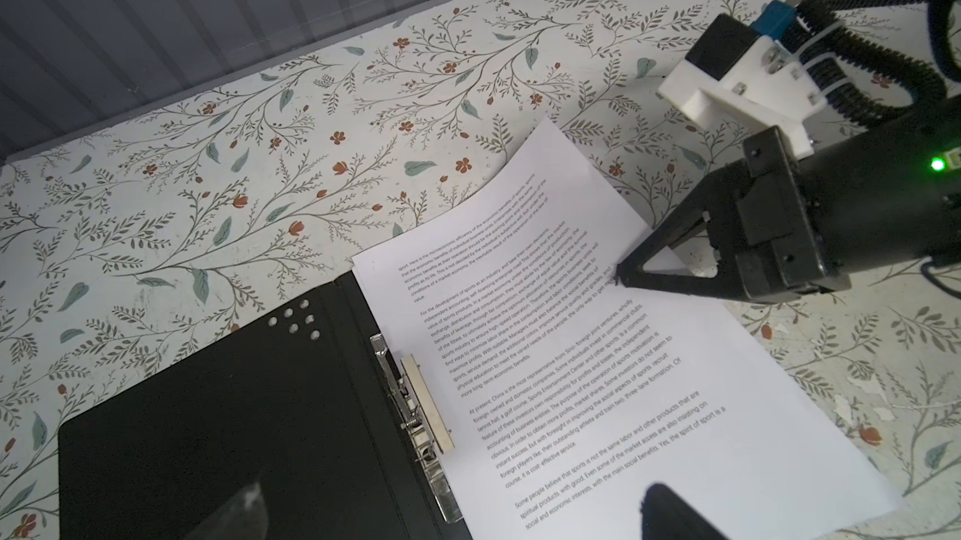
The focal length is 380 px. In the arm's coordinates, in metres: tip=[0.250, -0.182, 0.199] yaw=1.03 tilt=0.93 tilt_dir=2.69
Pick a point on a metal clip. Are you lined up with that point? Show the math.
Metal clip: pixel (413, 408)
Where the gripper would land if it went straight down: (480, 497)
Error right in the image ≈ -0.047 m
Error up in the image ≈ 0.056 m
Image right, in the arm's axes = (cos(yaw), sin(yaw)) = (cos(1.03), sin(1.03)) = (0.515, 0.857)
Image up, in the arm's axes = (-sin(yaw), cos(yaw)) = (-0.857, 0.515)
Move = error right × image right + error up × image up = -0.047 × (0.515, 0.857) + 0.056 × (-0.857, 0.515) = (-0.072, -0.011) m
Target = tip + move = (0.250, -0.182) + (-0.072, -0.011) = (0.178, -0.193) m
Distance to move = √((-0.072)² + (-0.011)²) = 0.073 m
Lined up (within 0.02 m)? 0.073 ≥ 0.02, so no
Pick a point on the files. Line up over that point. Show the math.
Files: pixel (585, 390)
Where the gripper would land if it went straight down: (480, 497)
Error right in the image ≈ 0.079 m
Error up in the image ≈ 0.065 m
Image right, in the arm's axes = (cos(yaw), sin(yaw)) = (cos(1.03), sin(1.03)) = (0.515, 0.857)
Image up, in the arm's axes = (-sin(yaw), cos(yaw)) = (-0.857, 0.515)
Move = error right × image right + error up × image up = 0.079 × (0.515, 0.857) + 0.065 × (-0.857, 0.515) = (-0.015, 0.101) m
Target = tip + move = (0.250, -0.182) + (-0.015, 0.101) = (0.235, -0.081) m
Distance to move = √((-0.015)² + 0.101²) = 0.102 m
Already lined up (within 0.02 m)? 0.102 ≥ 0.02, so no
